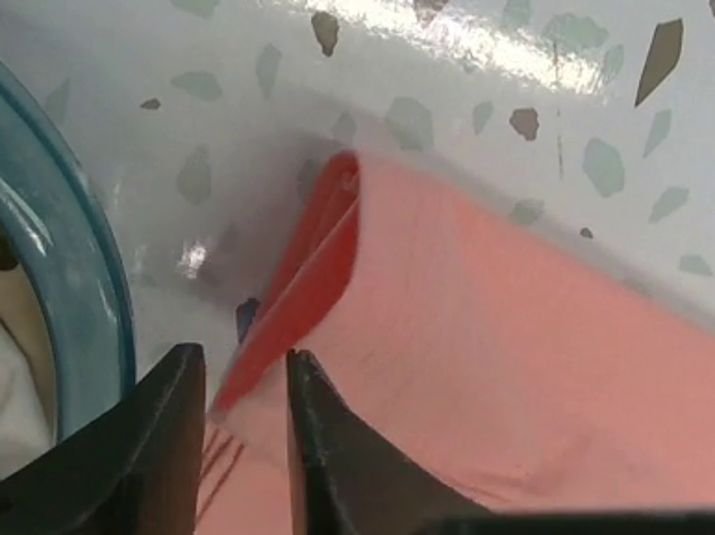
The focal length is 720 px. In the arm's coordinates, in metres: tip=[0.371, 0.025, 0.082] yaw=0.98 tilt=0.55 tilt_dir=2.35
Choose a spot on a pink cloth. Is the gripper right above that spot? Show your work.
Pink cloth: pixel (549, 391)
Spot straight below the gripper: (222, 252)
Gap right in the picture ~ 0.107 m
Gap up in the picture ~ -0.050 m
Picture right, in the arm's axes = (cos(yaw), sin(yaw)) = (cos(0.98), sin(0.98)) = (0.557, 0.830)
Picture up, in the arm's axes = (-sin(yaw), cos(yaw)) = (-0.830, 0.557)
Move = gap right * picture right + gap up * picture up = 0.107 * (0.557, 0.830) + (-0.050) * (-0.830, 0.557) = (0.101, 0.061) m
Goal = tip + move = (0.371, 0.025) + (0.101, 0.061) = (0.472, 0.086) m
Distance to move = sqrt(0.101**2 + 0.061**2) = 0.118 m
Lined up (within 0.02 m)? 0.118 >= 0.02, so no
